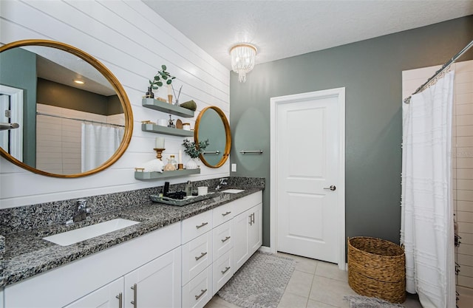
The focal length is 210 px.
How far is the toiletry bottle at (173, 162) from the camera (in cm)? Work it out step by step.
Edge pixels: (170, 154), (175, 170)
Physical span: about 15.6 cm
Apparent span = sqrt((175 - 170)^2 + (170 - 154)^2) = 17 px
Distance = focal length * physical span / apparent span = 210 * 15.6 / 17 = 192.7 cm
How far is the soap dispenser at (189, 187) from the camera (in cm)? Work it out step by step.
Edge pixels: (189, 180), (189, 196)
Physical span: about 15.1 cm
Apparent span = 196 - 180 = 16 px
Distance = focal length * physical span / apparent span = 210 * 15.1 / 16 = 198.2 cm
